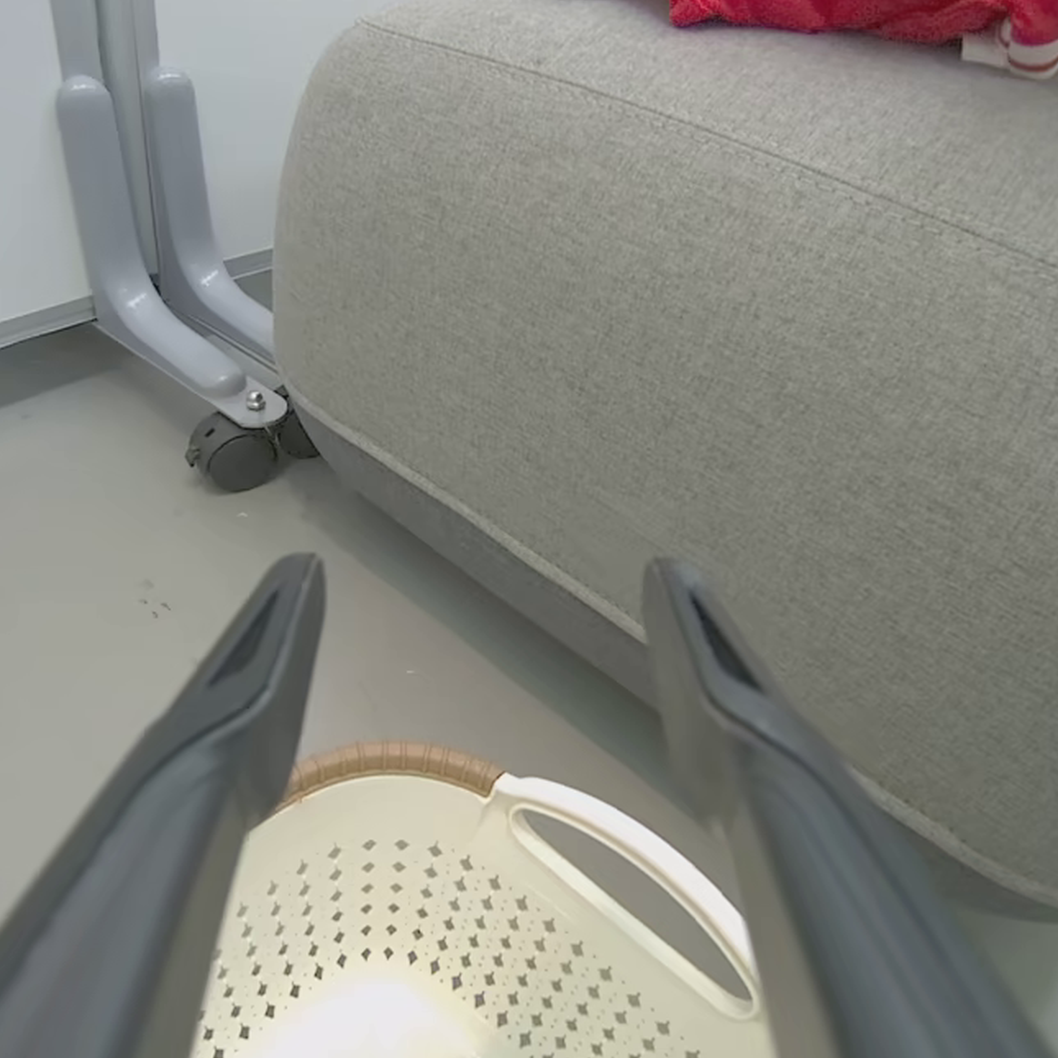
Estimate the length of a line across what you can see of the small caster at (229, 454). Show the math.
True size ≈ 6.6 cm
Edge pixels: (189, 441), (278, 471)
Size in pixels = √((278 − 189)² + (471 − 441)²) = 94 px
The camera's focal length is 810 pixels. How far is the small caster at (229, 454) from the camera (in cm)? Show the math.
Depth = focal length × true size / size in pixels = 810 × 6.6 / 94 = 56.9 cm
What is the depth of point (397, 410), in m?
0.441
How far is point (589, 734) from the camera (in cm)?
48.5
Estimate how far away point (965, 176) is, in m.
0.273
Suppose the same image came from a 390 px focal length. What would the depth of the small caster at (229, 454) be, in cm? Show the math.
Depth = focal length × true size / size in pixels = 390 × 6.6 / 94 = 27.4 cm
